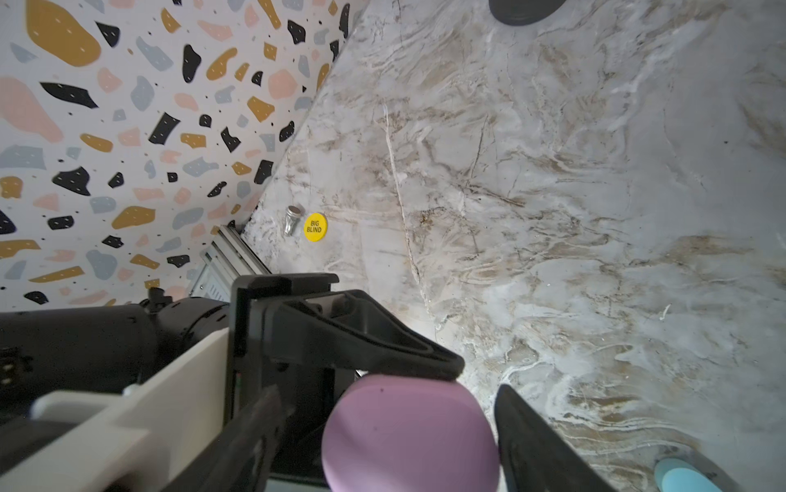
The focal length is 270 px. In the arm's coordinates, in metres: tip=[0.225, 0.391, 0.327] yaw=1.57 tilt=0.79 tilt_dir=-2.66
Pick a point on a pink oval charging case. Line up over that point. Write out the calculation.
Pink oval charging case: at (408, 435)
Where the gripper would land: (389, 401)
Offset right in the image ≈ 0.009 m
Offset up in the image ≈ -0.007 m
Image right, in the arm's axes = (cos(yaw), sin(yaw)) = (cos(1.57), sin(1.57)) = (0.001, 1.000)
Image up, in the arm's axes = (-sin(yaw), cos(yaw)) = (-1.000, 0.001)
Move = offset right * image right + offset up * image up = 0.009 * (0.001, 1.000) + (-0.007) * (-1.000, 0.001) = (0.007, 0.009) m
Target = tip + move = (0.225, 0.391) + (0.007, 0.009) = (0.232, 0.400) m
Distance to move = sqrt(0.007^2 + 0.009^2) = 0.011 m
Lined up to begin with (within 0.02 m)? 0.011 < 0.02, so yes
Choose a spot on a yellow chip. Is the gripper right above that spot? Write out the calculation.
Yellow chip: at (315, 227)
Where the gripper would land: (389, 401)
Offset right in the image ≈ -0.287 m
Offset up in the image ≈ 0.165 m
Image right, in the arm's axes = (cos(yaw), sin(yaw)) = (cos(1.57), sin(1.57)) = (0.001, 1.000)
Image up, in the arm's axes = (-sin(yaw), cos(yaw)) = (-1.000, 0.001)
Move = offset right * image right + offset up * image up = -0.287 * (0.001, 1.000) + 0.165 * (-1.000, 0.001) = (-0.165, -0.287) m
Target = tip + move = (0.225, 0.391) + (-0.165, -0.287) = (0.060, 0.104) m
Distance to move = sqrt((-0.165)^2 + (-0.287)^2) = 0.331 m
Lined up (within 0.02 m)? 0.331 >= 0.02, so no
